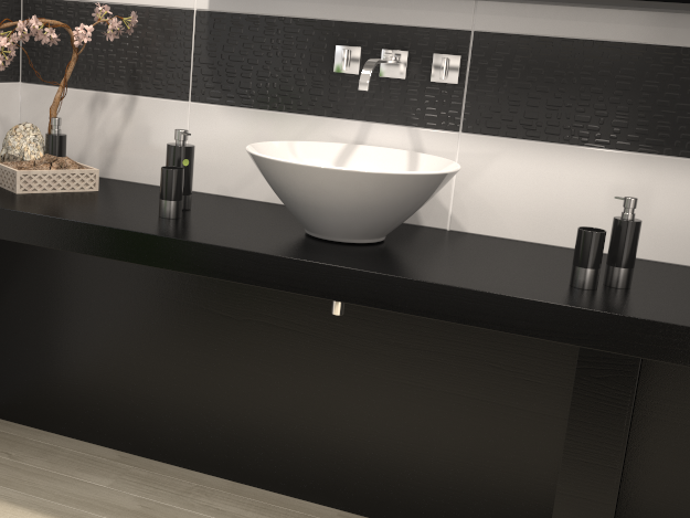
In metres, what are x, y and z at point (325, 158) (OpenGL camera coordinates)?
(-0.06, 0.29, -2.78)

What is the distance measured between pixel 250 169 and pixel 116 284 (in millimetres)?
551

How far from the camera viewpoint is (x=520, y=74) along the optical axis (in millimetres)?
2691

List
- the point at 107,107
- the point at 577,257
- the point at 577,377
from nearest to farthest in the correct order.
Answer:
the point at 577,377, the point at 577,257, the point at 107,107

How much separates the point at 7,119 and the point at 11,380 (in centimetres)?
87

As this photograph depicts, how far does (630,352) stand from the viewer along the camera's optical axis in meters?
2.07

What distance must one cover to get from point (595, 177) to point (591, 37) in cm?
37

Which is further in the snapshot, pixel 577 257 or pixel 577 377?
pixel 577 257

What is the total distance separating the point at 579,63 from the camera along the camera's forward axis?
104 inches

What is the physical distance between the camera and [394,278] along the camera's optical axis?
2212 mm

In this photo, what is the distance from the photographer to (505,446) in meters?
2.69

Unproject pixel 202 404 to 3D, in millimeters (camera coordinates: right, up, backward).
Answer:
(-439, -449, -2992)

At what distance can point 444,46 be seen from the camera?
2.74m

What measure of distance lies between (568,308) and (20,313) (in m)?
1.87

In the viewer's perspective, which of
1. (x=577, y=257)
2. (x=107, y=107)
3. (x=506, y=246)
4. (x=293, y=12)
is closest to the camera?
(x=577, y=257)

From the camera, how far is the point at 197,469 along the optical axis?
3.04 m

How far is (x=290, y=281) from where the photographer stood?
2.30 meters

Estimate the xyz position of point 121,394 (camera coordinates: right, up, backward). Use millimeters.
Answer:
(-712, -434, -3084)

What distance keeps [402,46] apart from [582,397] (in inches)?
45.7

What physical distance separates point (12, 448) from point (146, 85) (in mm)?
1233

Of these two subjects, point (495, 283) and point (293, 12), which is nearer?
point (495, 283)

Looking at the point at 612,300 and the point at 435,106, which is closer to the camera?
the point at 612,300

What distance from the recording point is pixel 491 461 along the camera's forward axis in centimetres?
272
